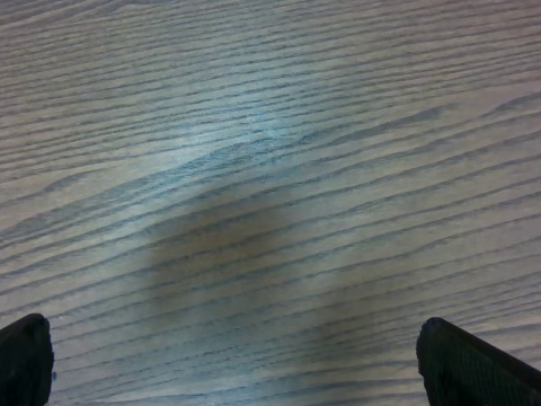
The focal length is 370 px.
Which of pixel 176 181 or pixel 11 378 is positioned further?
pixel 176 181

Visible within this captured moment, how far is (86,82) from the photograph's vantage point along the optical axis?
183 mm

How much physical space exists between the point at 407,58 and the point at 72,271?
20.8 cm

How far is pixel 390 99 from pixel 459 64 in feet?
0.134

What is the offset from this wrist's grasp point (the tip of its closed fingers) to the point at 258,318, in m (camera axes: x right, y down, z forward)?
(0.001, 0.026, 0.098)

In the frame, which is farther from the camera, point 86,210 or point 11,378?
point 86,210

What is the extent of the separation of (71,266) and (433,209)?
0.632ft

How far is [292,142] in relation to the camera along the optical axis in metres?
0.192

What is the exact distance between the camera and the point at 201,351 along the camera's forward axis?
19.0 cm

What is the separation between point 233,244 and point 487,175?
0.139 metres

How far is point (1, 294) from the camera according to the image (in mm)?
181

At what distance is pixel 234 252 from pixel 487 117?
15.1cm

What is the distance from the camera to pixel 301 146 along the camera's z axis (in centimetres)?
19.2

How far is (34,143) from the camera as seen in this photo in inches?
7.14

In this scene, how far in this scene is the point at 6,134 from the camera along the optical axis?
18.0cm

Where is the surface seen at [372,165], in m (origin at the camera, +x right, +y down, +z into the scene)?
(0.053, -0.020, 0.196)

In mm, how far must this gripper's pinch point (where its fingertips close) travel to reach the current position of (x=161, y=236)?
107

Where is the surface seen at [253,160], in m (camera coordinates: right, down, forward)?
(-0.009, -0.022, 0.191)

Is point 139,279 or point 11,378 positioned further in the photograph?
point 139,279

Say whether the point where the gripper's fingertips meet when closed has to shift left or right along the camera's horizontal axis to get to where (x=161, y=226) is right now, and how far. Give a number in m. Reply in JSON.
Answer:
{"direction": "left", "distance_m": 0.050}

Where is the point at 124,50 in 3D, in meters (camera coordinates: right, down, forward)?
(-0.076, -0.080, 0.184)

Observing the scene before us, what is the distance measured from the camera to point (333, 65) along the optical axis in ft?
0.633

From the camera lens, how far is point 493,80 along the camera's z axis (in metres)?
0.200

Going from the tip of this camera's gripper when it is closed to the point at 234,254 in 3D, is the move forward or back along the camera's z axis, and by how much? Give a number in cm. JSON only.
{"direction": "forward", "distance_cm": 9.6}

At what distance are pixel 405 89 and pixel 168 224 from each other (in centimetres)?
14.3
